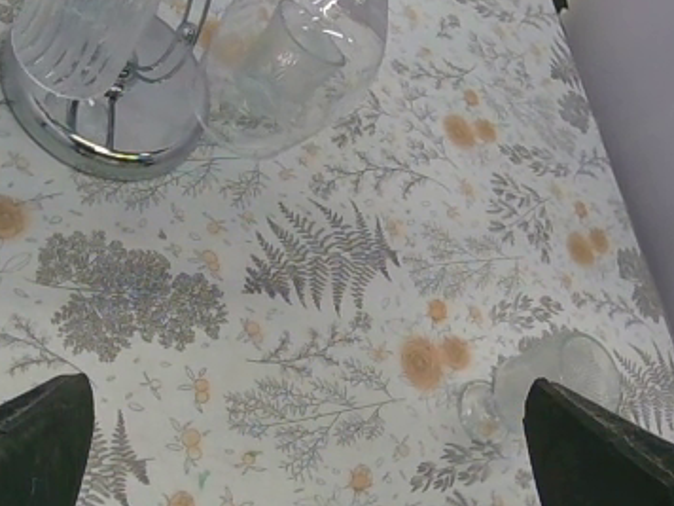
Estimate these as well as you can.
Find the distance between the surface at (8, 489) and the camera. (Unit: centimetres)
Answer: 10.6
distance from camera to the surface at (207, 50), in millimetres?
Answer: 564
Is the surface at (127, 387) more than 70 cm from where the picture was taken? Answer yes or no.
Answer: No
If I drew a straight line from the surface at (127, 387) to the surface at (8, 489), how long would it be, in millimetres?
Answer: 368
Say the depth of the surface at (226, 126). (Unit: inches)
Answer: 22.4
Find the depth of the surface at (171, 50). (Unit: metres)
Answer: 0.555
